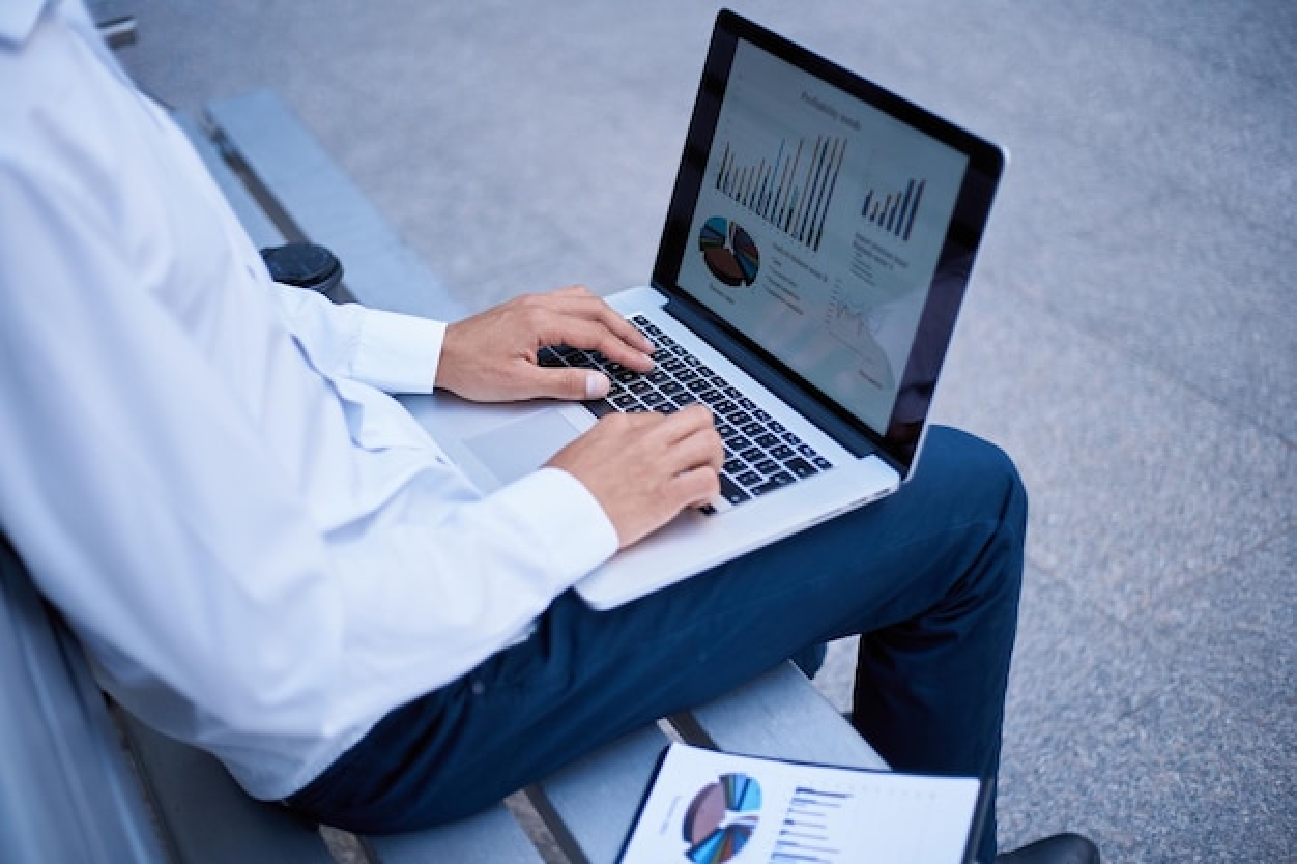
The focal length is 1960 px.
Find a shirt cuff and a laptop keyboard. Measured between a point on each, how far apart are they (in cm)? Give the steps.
Shirt cuff: pixel (564, 525), depth ≈ 113.6 cm
Laptop keyboard: pixel (728, 405), depth ≈ 130.9 cm
Difference across the image ≈ 12.5 cm
Depth difference = 130.9 - 113.6 = 17.3 cm
Straight-line distance = √(difference across the image² + depth difference²) = √(12.5² + 17.3²) = 21.3 cm
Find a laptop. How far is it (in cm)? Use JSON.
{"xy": [777, 305], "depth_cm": 130.6}
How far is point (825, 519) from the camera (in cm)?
120.5
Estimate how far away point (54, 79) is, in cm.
97.7
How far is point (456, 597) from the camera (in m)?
1.088
